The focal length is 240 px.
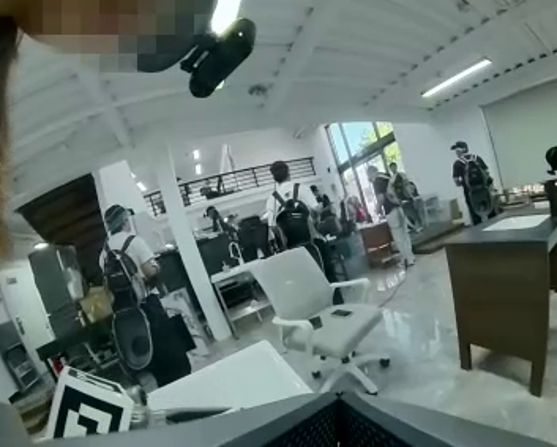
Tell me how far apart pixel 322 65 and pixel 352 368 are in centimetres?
321.8

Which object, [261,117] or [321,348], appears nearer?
[321,348]

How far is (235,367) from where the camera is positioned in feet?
2.780

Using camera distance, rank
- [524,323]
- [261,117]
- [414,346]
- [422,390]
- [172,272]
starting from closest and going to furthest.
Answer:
1. [524,323]
2. [422,390]
3. [414,346]
4. [172,272]
5. [261,117]

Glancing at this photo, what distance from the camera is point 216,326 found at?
9.351 ft

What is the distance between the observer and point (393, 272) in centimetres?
313.5

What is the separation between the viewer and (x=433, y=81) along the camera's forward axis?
313.5 centimetres

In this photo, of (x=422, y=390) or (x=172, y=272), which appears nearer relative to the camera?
(x=422, y=390)

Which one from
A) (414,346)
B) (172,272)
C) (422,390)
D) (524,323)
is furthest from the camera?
(172,272)

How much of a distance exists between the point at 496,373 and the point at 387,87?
401.6 centimetres

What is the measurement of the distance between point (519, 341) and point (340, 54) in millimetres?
3212

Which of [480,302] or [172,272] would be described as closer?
[480,302]

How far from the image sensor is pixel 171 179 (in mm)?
3056

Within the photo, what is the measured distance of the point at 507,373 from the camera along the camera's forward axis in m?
0.664

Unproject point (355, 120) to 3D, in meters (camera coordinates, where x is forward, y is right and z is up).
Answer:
(3.999, 1.253, 1.830)

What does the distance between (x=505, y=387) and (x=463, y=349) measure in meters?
0.295

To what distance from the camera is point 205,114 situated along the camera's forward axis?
10.806 feet

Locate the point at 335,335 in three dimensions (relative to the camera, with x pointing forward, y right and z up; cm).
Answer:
(105.7, 26.2, -54.5)

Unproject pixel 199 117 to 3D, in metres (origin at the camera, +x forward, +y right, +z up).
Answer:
(3.273, -1.082, 1.421)

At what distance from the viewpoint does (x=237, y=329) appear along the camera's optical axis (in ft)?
9.814

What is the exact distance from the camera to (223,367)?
877 millimetres

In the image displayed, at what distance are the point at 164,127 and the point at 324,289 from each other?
2954 mm

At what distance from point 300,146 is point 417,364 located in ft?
18.374
